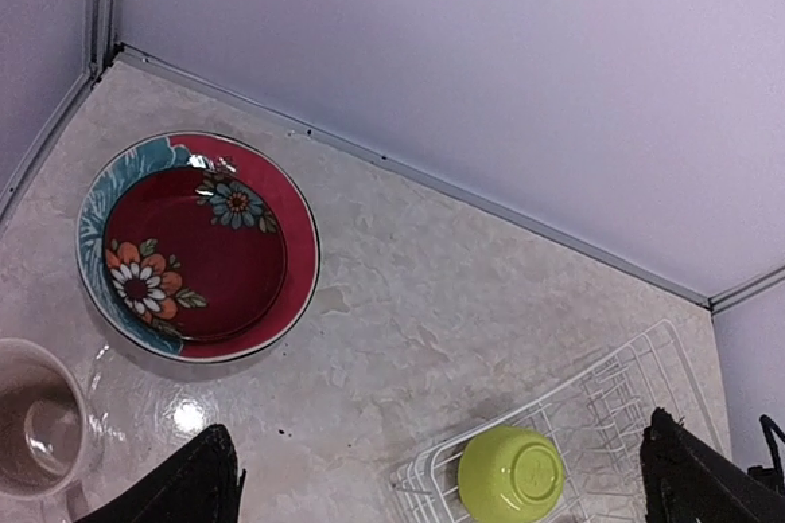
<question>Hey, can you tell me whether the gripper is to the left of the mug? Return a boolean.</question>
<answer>False</answer>
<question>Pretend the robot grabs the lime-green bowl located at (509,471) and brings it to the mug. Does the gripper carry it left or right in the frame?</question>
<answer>left</answer>
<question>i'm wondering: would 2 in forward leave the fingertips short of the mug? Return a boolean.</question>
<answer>True</answer>
